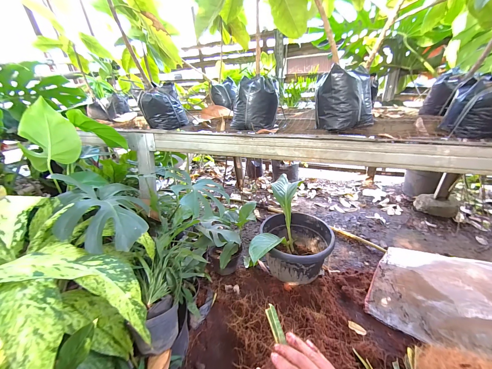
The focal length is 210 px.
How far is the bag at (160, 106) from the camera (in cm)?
98.0
